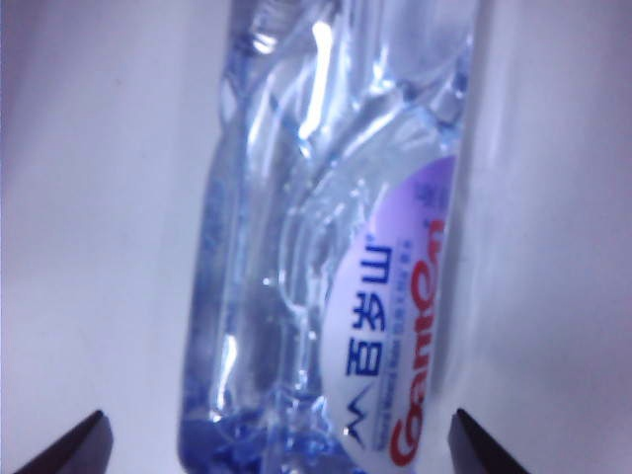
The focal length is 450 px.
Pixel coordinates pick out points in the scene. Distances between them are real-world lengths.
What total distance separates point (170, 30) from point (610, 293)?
0.514ft

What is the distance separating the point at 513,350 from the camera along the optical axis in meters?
0.124

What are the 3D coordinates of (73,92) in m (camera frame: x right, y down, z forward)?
(-0.089, -0.052, 0.162)

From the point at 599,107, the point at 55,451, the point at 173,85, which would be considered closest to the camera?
the point at 55,451

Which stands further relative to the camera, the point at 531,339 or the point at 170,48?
the point at 170,48

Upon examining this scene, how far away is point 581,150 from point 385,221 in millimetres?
71

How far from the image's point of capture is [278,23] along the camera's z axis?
139mm

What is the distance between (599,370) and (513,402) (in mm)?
24

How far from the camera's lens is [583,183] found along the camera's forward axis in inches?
4.74

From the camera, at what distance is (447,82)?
0.129 meters

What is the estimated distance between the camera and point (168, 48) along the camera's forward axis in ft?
0.502

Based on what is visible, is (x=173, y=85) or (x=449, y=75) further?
(x=173, y=85)

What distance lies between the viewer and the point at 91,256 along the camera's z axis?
0.160 meters

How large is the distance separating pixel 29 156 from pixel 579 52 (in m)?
0.184

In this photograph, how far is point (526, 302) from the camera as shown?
0.405 ft

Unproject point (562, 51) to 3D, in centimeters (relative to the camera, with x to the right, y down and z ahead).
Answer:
(6.5, -5.0, 12.2)

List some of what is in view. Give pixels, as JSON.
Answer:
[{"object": "bottle", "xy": [325, 248]}]

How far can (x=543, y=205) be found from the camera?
123mm
